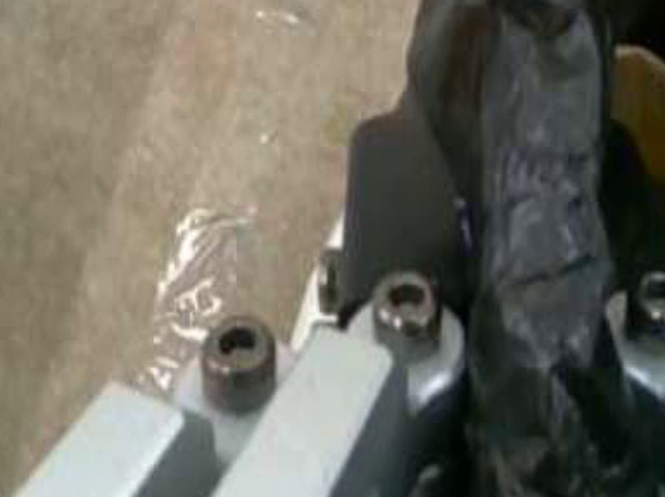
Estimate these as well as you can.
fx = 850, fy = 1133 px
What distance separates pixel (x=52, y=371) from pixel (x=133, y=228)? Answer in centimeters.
8.3 centimetres
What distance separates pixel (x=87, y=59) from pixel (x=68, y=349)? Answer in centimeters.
16.5 centimetres
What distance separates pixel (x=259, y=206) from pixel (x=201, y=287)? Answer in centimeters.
5.6 centimetres
